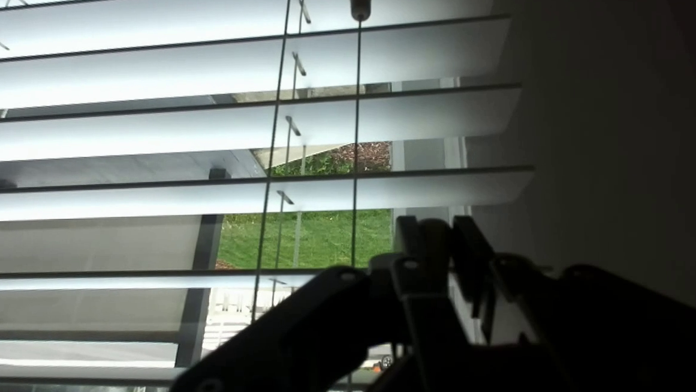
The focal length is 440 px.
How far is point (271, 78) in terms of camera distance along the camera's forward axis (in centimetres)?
25.3

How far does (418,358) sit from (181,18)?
0.279 m

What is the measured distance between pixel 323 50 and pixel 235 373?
18.9 centimetres

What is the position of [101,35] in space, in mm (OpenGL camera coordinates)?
(-166, 109, -301)

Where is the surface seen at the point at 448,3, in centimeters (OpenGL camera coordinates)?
(6.3, 11.9, -27.4)

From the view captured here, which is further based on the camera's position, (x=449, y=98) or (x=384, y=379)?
(x=449, y=98)

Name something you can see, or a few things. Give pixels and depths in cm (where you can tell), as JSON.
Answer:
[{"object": "small knob", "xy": [361, 3], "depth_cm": 23.4}, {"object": "thin string", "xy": [356, 139]}]

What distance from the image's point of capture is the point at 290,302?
108mm

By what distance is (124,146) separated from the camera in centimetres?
24.3

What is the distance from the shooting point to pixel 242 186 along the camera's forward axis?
0.656ft

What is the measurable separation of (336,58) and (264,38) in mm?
40

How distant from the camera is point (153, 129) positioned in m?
0.231

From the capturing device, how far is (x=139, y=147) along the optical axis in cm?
24.3

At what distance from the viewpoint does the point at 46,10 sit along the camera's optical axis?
291mm

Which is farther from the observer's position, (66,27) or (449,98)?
(66,27)

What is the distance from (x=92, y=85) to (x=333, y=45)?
0.152 metres

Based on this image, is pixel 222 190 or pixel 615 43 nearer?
pixel 222 190

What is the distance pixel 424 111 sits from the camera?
0.680 ft
